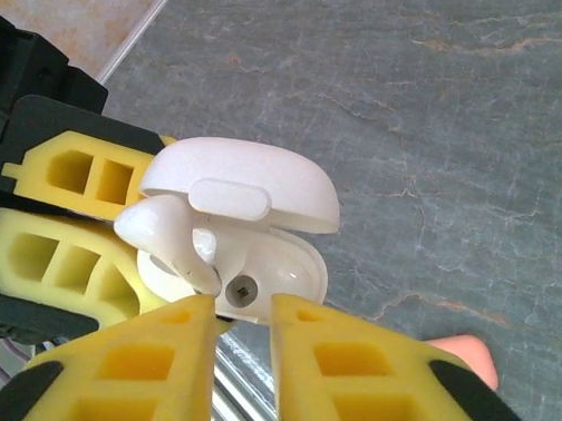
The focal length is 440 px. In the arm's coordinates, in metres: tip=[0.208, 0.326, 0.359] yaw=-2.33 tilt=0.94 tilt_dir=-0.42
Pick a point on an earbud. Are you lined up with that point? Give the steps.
Earbud: pixel (156, 225)
Where the gripper would land, going straight down: (257, 315)
Gap right in the image ~ -0.009 m
Gap up in the image ~ 0.016 m
Image right, in the arm's axes = (cos(yaw), sin(yaw)) = (cos(-2.33), sin(-2.33)) = (-0.688, -0.725)
Image up, in the arm's axes = (-sin(yaw), cos(yaw)) = (0.725, -0.688)
Move = gap right * image right + gap up * image up = -0.009 * (-0.688, -0.725) + 0.016 * (0.725, -0.688) = (0.018, -0.004) m
Target = tip + move = (0.208, 0.326) + (0.018, -0.004) = (0.226, 0.322) m
Distance to move = sqrt(0.018**2 + (-0.004)**2) = 0.018 m
Lined up (within 0.02 m)? 0.018 < 0.02, so yes
